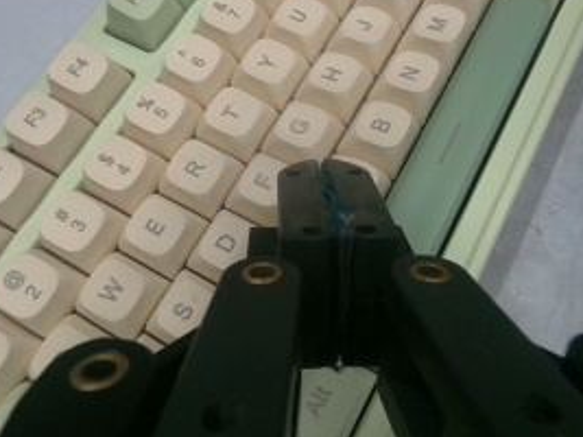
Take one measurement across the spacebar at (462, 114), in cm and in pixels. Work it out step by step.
True size ≈ 1.7 cm
Endpoints: (440, 103), (497, 131)
Size in the image = √((497 − 440)² + (131 − 103)²) = 64 px
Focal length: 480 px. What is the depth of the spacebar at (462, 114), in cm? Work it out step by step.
Depth = focal length × true size ÷ size in the image = 480 × 1.7 ÷ 64 = 12.8 cm
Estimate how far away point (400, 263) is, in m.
0.080
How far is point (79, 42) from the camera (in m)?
0.135
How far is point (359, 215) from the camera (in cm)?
8.8
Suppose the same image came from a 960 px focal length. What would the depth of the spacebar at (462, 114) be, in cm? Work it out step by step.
Depth = focal length × true size ÷ size in the image = 960 × 1.7 ÷ 64 = 25.5 cm
